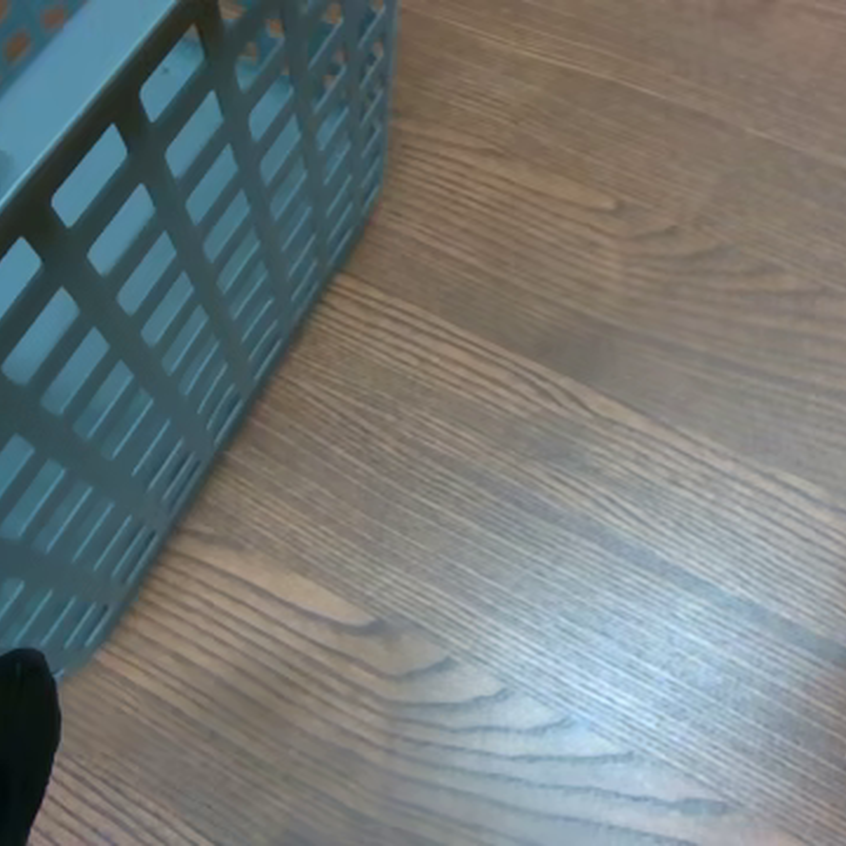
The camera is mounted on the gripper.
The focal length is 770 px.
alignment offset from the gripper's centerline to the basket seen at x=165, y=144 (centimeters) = 7.4 to the left, 5.0 up
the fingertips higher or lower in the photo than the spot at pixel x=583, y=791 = higher
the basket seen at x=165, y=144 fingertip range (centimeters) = 17.1
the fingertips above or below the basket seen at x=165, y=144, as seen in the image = below
